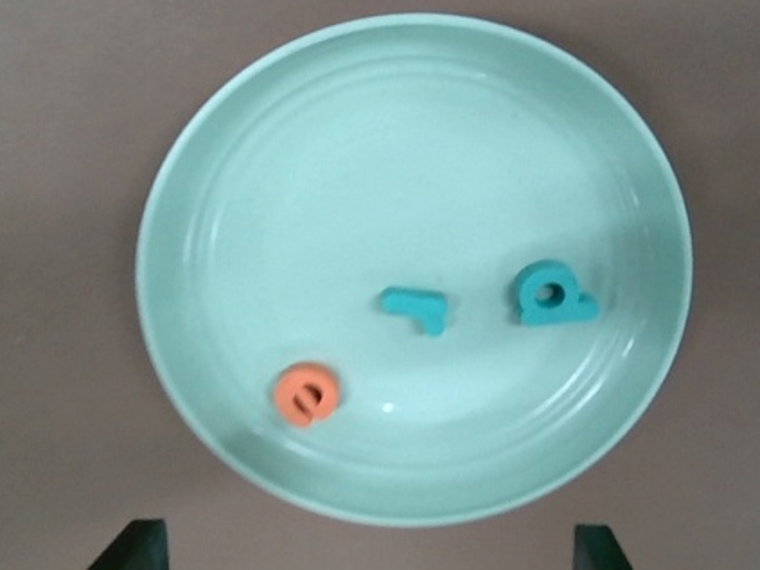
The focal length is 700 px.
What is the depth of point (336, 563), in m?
0.328
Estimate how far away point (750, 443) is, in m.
0.312
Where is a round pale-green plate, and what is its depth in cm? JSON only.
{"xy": [203, 195], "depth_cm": 24.5}
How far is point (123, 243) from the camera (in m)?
0.264
